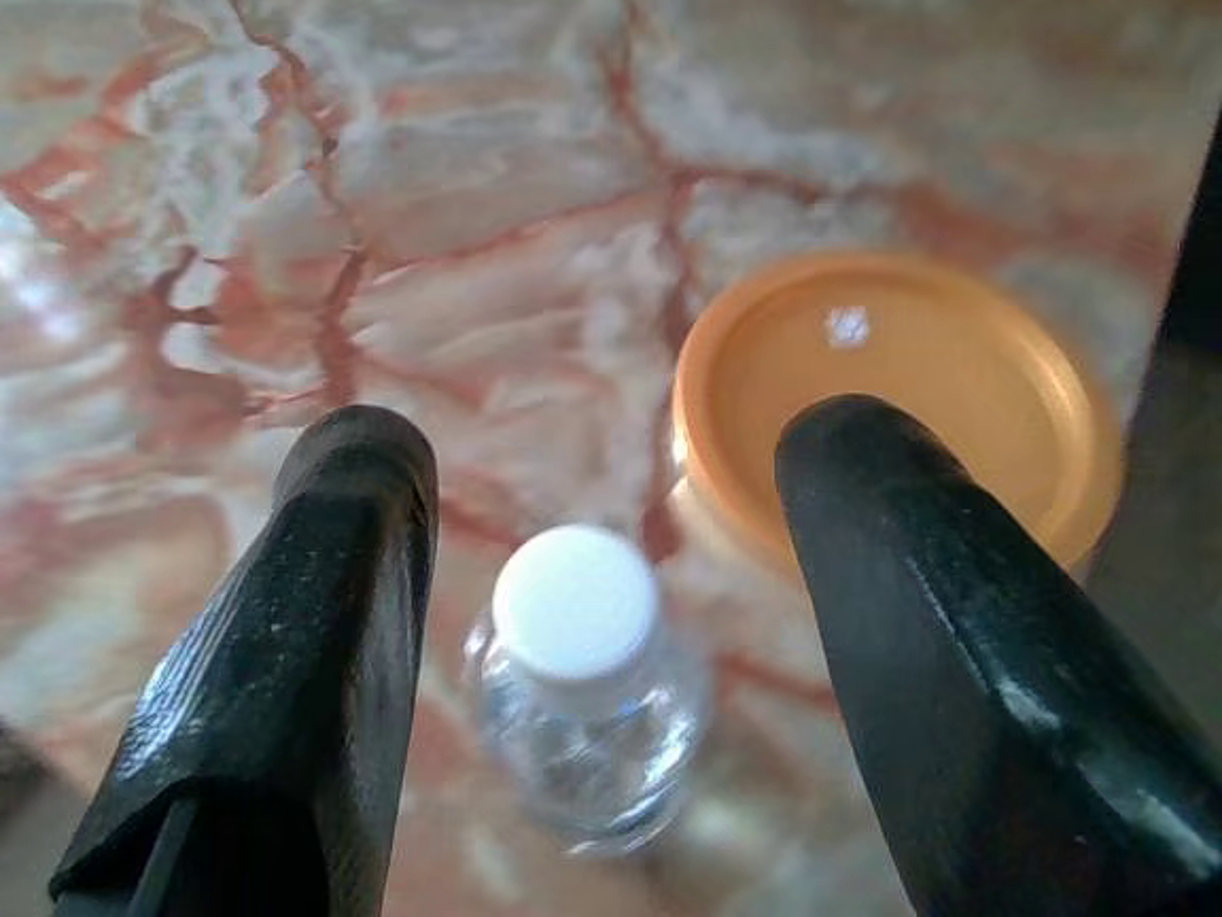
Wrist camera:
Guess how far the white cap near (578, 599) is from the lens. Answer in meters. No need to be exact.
approximately 0.15 m
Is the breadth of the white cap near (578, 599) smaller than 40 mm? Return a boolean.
true
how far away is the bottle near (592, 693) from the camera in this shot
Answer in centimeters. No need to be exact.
approximately 15 cm
